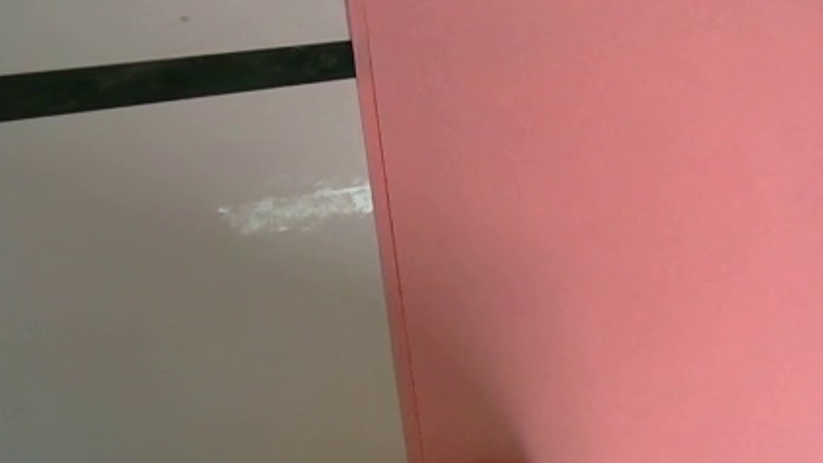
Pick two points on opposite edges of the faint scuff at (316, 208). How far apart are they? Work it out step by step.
True size ~ 1.5 cm
Edges: (228, 225), (370, 198)
Size in the image = sqrt((370 - 228)**2 + (225 - 198)**2) = 145 px
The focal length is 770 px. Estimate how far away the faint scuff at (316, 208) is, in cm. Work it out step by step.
Depth = focal length * true size / size in the image = 770 * 1.5 / 145 = 8.0 cm
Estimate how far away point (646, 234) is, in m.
0.104
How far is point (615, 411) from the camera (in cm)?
10.3
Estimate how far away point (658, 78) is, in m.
0.103
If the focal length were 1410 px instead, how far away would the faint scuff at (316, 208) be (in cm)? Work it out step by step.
Depth = focal length * true size / size in the image = 1410 * 1.5 / 145 = 14.6 cm
